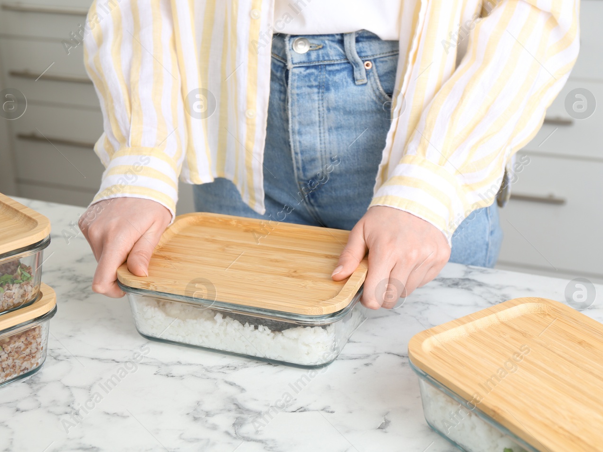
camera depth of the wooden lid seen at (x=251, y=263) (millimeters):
841
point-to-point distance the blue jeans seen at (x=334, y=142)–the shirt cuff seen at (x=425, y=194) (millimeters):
174
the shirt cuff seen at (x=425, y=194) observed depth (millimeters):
856
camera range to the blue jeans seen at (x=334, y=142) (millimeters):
1005
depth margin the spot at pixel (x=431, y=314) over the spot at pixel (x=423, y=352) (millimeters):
163
